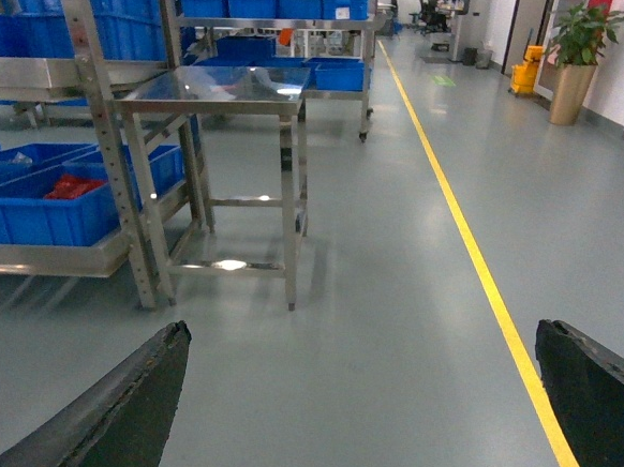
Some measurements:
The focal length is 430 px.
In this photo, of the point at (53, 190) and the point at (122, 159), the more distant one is the point at (53, 190).
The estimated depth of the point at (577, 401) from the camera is 0.09 meters.
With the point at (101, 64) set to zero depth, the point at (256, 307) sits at 0.45 meters.
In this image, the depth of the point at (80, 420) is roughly 0.07 meters.
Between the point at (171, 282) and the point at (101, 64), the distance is 0.77 meters.
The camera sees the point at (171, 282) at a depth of 1.62 meters.
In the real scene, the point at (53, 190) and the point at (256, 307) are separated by 0.91 meters, point to point.
